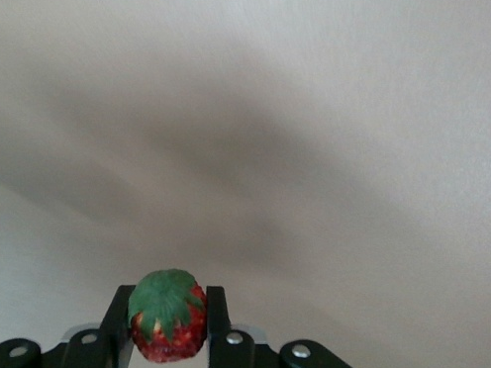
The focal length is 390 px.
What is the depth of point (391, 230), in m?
0.20
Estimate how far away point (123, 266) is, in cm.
21.7
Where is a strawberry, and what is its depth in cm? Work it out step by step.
Pixel: (166, 319)
Opposite edges: (167, 269), (167, 361)
Apparent span = 361 - 269 = 92 px
Real span ≈ 3.2 cm
Depth = focal length · real span / apparent span = 390 · 3.2 / 92 = 13.6 cm
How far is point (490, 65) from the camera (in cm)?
17.1
